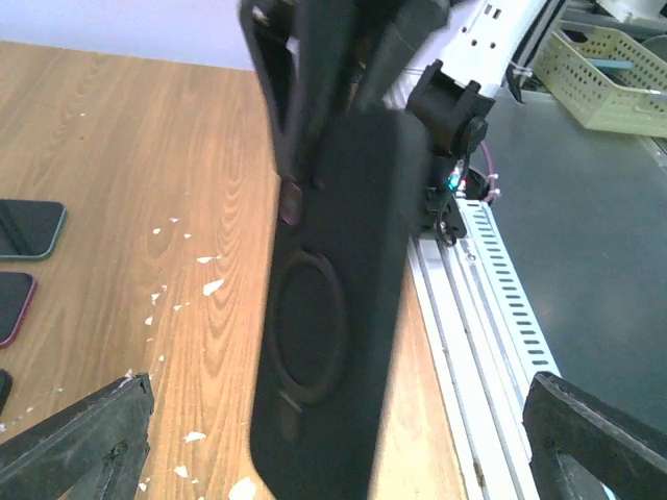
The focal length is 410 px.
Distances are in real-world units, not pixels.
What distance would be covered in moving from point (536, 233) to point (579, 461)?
510 millimetres

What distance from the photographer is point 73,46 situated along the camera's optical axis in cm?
65.0

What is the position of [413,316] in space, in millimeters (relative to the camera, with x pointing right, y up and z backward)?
(82, -63, -415)

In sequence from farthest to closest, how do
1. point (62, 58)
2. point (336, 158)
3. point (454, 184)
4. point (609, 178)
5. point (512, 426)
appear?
1. point (609, 178)
2. point (62, 58)
3. point (454, 184)
4. point (512, 426)
5. point (336, 158)

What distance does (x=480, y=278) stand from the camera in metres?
0.462

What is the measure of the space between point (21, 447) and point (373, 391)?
0.271 ft

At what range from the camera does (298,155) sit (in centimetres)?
14.6

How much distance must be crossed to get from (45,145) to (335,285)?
1.631 ft

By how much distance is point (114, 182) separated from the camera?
0.453 meters

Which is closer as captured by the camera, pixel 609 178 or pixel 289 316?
pixel 289 316

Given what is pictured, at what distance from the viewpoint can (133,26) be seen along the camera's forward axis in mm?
640

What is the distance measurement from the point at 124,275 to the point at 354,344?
33.1 cm

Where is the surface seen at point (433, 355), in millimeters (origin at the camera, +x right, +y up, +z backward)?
(97, -97, -390)

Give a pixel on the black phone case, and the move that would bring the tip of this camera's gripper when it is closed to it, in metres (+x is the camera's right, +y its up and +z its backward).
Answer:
(334, 313), offset (0.000, 0.016, -0.033)

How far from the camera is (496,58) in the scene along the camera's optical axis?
1.308 feet

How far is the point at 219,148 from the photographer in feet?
1.708

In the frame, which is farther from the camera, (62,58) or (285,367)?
(62,58)

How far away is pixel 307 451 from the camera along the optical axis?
137 mm
